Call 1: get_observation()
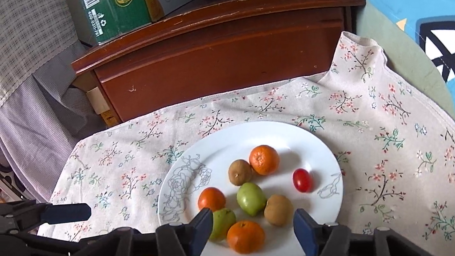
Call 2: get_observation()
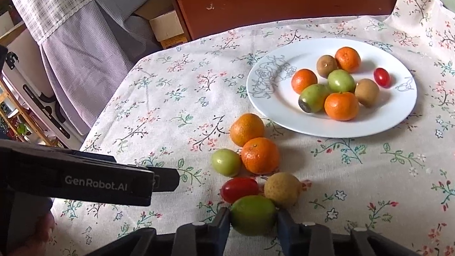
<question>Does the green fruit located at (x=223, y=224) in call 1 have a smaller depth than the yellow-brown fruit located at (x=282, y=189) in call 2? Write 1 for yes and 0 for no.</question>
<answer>0</answer>
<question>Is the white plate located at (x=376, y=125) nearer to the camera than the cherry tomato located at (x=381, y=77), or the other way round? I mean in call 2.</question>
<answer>the white plate</answer>
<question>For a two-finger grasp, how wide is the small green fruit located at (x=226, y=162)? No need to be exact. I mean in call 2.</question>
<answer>29 mm</answer>
